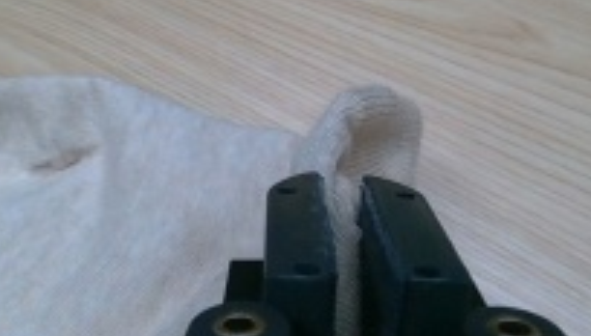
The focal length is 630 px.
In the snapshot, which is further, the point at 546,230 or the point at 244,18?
the point at 244,18

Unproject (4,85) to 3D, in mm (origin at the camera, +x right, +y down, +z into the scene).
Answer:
(-79, -22, 172)

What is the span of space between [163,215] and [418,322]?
0.09 m

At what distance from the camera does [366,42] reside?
0.656ft

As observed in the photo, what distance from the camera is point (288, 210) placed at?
95 mm

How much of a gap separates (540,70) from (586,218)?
0.05 meters

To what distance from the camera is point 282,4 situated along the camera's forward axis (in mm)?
213

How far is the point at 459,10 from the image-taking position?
20.5cm

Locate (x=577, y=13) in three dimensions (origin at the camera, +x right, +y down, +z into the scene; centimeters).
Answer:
(8.8, -4.8, 20.1)

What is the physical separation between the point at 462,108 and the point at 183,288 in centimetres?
9.4

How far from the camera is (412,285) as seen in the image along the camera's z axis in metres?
0.08

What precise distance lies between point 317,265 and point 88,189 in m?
0.10

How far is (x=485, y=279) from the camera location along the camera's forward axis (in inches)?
5.88

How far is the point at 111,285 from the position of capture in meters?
0.15

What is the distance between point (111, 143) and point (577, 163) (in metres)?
0.12

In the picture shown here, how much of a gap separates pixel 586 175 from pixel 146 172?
0.376 ft

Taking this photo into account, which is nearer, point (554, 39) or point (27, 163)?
point (27, 163)

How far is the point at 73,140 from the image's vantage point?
0.568 ft

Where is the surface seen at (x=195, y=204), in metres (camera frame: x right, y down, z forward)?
(-0.024, 0.009, 0.154)

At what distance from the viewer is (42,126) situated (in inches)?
6.83

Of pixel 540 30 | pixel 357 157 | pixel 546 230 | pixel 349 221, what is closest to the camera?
pixel 349 221

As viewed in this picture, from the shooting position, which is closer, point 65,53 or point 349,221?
point 349,221

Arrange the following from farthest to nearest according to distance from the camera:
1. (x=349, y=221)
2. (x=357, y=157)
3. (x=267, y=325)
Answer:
(x=357, y=157) > (x=349, y=221) > (x=267, y=325)
